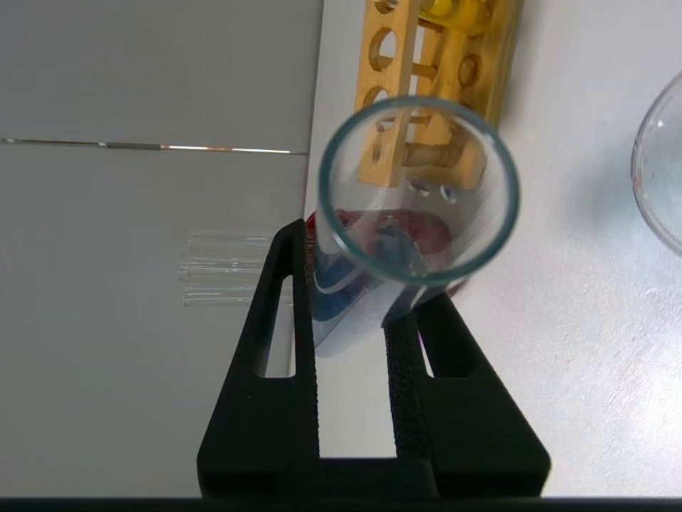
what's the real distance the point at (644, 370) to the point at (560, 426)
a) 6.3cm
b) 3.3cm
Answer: a
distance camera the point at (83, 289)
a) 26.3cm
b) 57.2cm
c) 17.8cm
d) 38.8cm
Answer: d
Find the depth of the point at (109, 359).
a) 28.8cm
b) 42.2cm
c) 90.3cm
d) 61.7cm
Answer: b
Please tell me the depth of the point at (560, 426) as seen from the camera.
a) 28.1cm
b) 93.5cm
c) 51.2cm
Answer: a
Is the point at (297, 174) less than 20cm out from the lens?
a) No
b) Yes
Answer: a
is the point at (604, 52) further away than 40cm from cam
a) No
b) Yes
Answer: a
